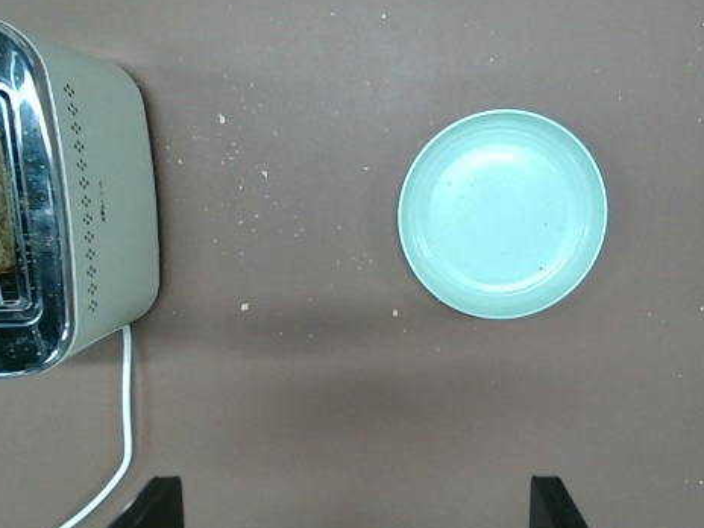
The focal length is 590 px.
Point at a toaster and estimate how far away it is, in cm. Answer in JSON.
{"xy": [66, 111], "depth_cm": 40.9}
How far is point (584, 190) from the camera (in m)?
0.562
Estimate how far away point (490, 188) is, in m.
0.568
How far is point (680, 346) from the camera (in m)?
0.601
